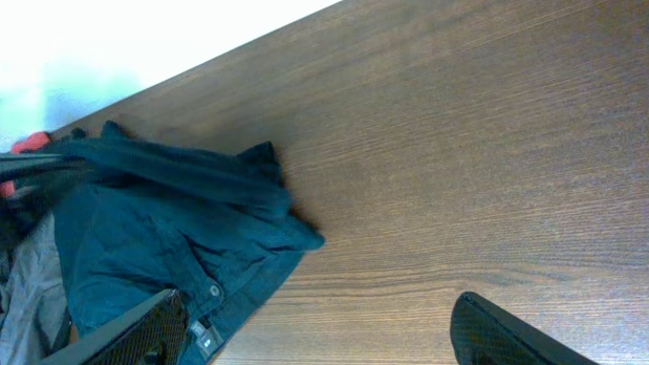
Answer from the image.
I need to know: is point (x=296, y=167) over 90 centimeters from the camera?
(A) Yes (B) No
(B) No

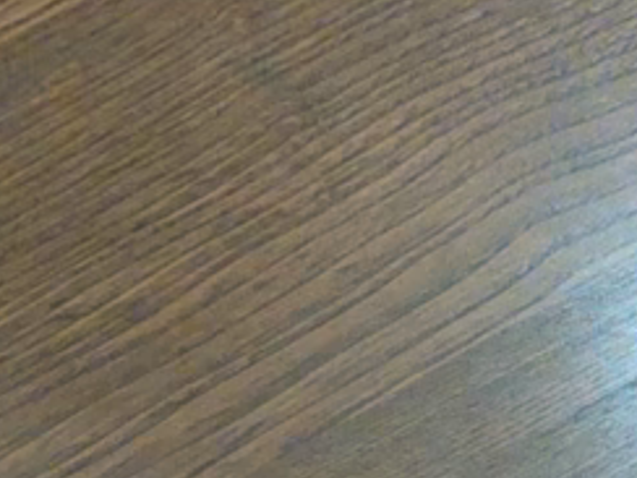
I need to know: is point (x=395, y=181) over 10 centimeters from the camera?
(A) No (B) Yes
(B) Yes

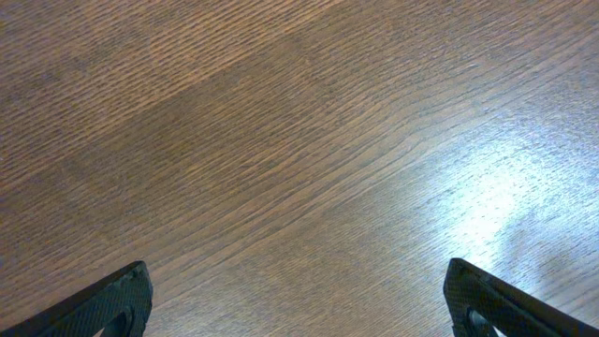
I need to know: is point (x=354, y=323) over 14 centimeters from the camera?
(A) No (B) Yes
(B) Yes

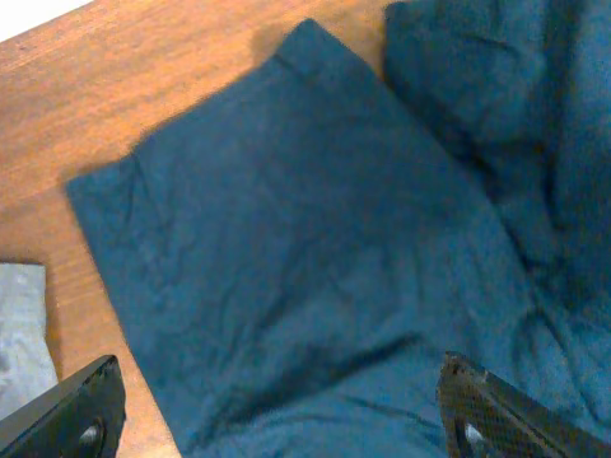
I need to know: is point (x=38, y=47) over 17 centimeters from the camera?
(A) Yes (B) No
(A) Yes

